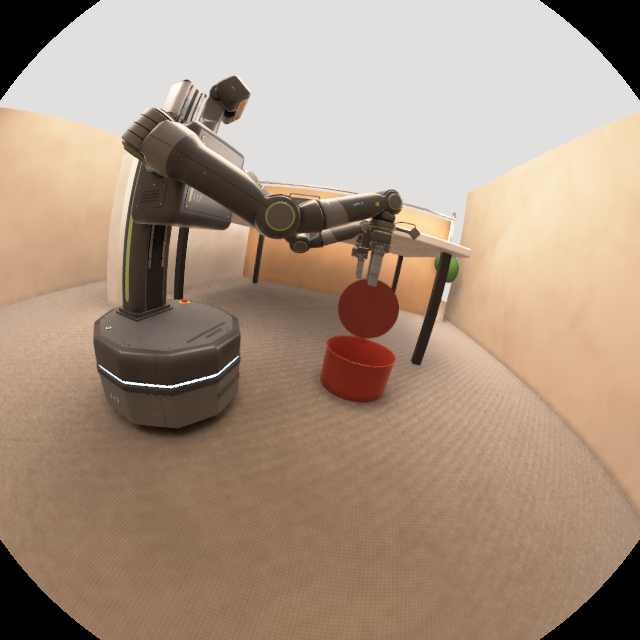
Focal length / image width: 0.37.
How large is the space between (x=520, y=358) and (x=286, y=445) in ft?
6.18

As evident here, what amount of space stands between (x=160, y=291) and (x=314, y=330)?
108.4cm

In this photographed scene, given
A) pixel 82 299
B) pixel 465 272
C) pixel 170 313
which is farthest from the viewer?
pixel 465 272

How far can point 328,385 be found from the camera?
91.4 centimetres

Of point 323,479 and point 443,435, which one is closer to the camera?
point 323,479

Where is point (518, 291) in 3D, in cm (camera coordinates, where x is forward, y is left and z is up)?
(153.8, -176.0, 25.3)

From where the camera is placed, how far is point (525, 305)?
142.1 centimetres

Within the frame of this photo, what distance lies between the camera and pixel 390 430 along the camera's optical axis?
73.4 centimetres

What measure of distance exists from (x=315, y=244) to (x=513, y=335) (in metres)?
1.84

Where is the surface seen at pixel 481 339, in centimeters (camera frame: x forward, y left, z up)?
(206.1, -170.9, -20.6)

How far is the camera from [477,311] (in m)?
2.25

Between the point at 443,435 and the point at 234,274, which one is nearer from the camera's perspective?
the point at 443,435

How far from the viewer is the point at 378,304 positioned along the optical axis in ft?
3.42

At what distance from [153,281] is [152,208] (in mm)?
284

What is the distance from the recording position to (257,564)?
25.5 centimetres

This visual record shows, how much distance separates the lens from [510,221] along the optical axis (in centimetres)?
167.6

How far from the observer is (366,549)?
1.038 ft

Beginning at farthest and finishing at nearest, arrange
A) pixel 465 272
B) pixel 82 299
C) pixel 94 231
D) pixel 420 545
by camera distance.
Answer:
pixel 465 272 > pixel 94 231 > pixel 82 299 > pixel 420 545

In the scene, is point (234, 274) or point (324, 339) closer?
point (324, 339)

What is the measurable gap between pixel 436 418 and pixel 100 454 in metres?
1.16

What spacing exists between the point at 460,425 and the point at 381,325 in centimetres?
58.4

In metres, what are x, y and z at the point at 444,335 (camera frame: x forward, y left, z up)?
(2.174, -1.283, -0.160)

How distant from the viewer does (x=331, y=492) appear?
468 mm
